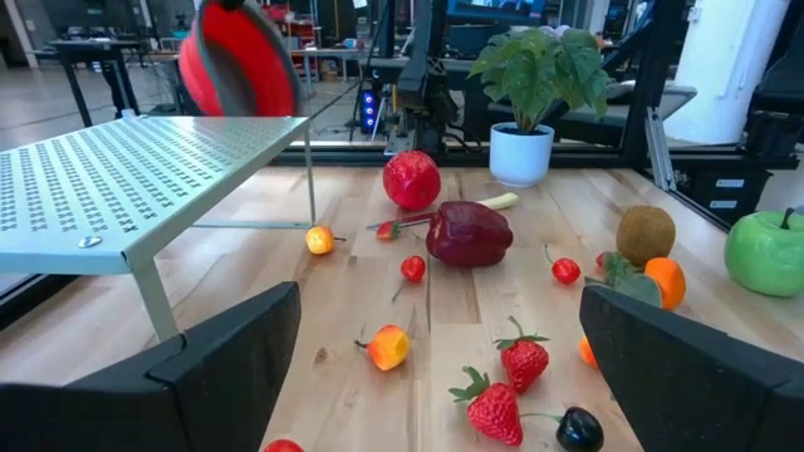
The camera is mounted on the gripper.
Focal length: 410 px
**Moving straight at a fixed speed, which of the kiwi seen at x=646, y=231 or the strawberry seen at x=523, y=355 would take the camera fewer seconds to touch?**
The strawberry

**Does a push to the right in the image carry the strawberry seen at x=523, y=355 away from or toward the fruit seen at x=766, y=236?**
Toward

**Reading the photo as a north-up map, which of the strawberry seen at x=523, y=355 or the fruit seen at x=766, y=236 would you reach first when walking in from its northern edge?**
The fruit

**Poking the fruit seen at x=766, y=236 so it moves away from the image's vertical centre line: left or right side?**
Left

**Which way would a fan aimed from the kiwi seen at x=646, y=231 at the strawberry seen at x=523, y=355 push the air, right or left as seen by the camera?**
Left

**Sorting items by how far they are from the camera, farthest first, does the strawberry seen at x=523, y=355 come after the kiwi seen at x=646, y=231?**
Yes

